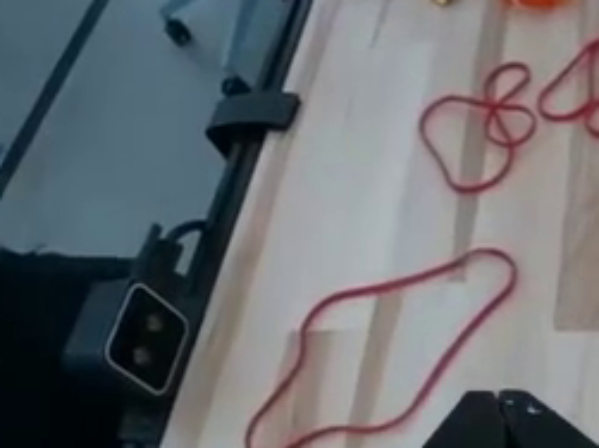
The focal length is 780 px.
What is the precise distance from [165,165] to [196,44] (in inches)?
17.09

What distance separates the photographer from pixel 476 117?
0.417 metres

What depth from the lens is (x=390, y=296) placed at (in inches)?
14.67

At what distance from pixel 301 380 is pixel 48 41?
243.3 cm

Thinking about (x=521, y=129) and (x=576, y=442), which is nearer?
(x=576, y=442)

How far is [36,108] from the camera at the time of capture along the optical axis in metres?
2.366

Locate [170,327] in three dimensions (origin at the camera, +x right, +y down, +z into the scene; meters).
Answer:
(-0.062, 0.052, 0.395)

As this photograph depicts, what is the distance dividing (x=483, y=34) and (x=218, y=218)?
0.618 feet

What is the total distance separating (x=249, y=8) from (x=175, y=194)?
1.925 feet

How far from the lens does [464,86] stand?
1.425 ft

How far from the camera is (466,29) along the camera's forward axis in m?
0.462

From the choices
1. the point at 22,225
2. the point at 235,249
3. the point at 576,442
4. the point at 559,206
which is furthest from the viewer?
the point at 22,225

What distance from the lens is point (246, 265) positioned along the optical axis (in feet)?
1.406

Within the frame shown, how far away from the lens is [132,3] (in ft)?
8.227

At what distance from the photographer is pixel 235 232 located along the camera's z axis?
44.9 centimetres

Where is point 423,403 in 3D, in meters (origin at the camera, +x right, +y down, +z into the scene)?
(0.055, 0.079, 0.330)

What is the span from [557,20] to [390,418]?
250mm

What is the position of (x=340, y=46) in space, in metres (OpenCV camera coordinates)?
(0.028, -0.113, 0.506)

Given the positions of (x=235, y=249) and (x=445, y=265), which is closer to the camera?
(x=445, y=265)

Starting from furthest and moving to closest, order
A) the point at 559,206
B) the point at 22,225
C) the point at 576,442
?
the point at 22,225 → the point at 559,206 → the point at 576,442

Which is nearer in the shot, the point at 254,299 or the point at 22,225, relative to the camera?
the point at 254,299

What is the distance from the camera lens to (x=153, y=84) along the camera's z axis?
218.3cm

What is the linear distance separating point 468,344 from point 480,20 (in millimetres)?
219
